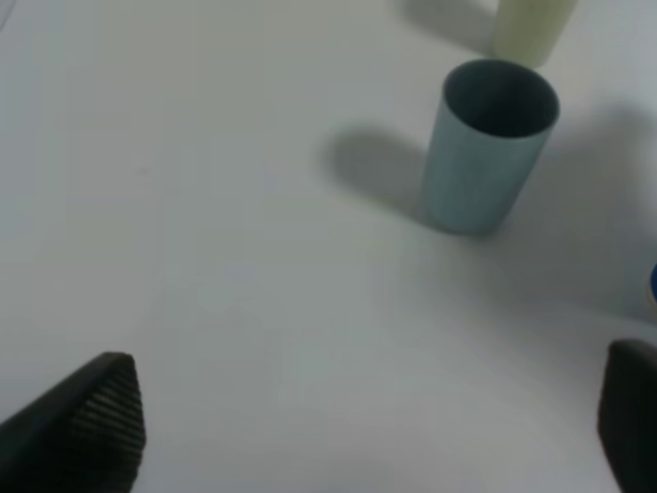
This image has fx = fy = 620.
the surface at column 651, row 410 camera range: 9.6 cm
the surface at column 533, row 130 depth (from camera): 38.7 cm
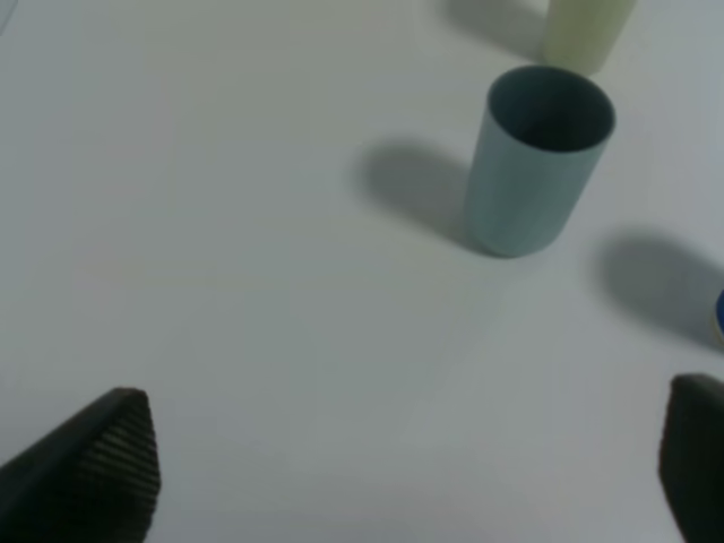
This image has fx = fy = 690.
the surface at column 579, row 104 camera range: 38.4 cm
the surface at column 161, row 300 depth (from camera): 38.5 cm
